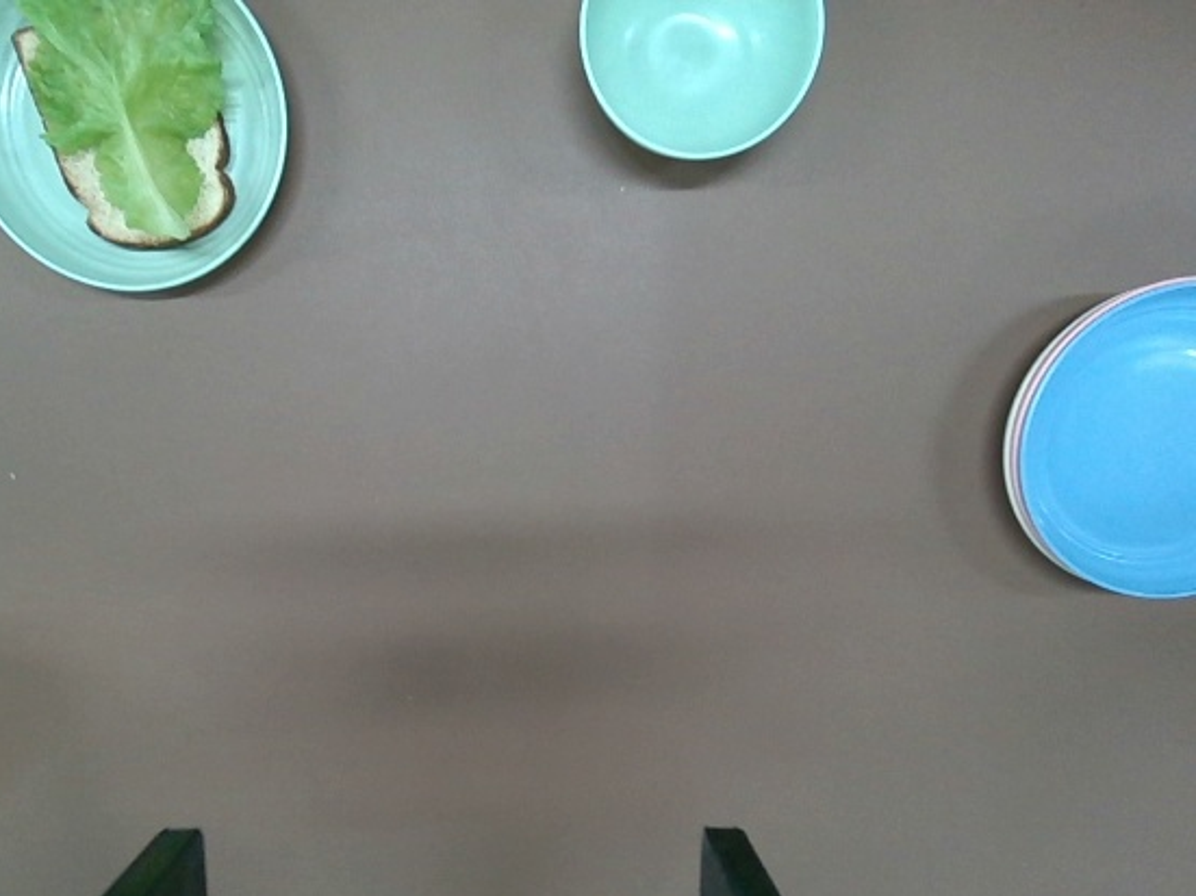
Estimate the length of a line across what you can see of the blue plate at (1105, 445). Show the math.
Physical span ≈ 17.7 cm
Edges: (1107, 311), (1107, 586)
Apparent span = 586 - 311 = 275 px
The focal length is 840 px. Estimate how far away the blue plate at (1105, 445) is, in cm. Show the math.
Distance from the camera = focal length × physical span / apparent span = 840 × 17.7 / 275 = 54.1 cm
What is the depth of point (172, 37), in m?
0.487
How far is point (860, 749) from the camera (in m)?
0.597
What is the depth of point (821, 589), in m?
0.574
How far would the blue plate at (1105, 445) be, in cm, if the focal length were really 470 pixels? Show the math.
Distance from the camera = focal length × physical span / apparent span = 470 × 17.7 / 275 = 30.3 cm
